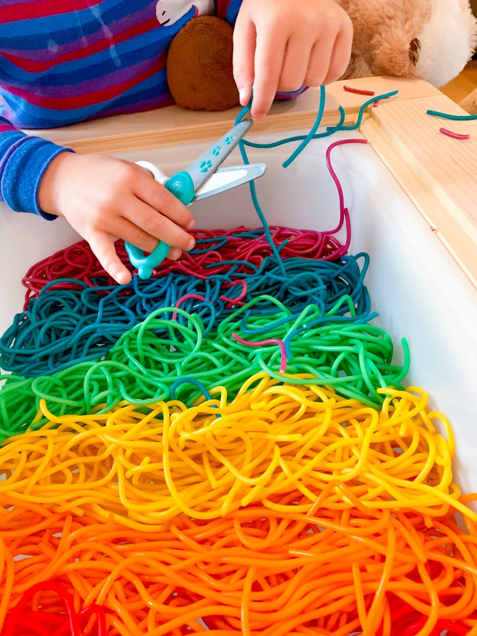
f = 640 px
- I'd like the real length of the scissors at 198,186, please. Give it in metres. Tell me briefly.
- Best guess, 0.125 metres.
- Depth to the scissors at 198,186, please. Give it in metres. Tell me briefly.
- Maybe 0.429 metres.
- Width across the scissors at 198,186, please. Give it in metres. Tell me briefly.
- Close to 0.056 metres.
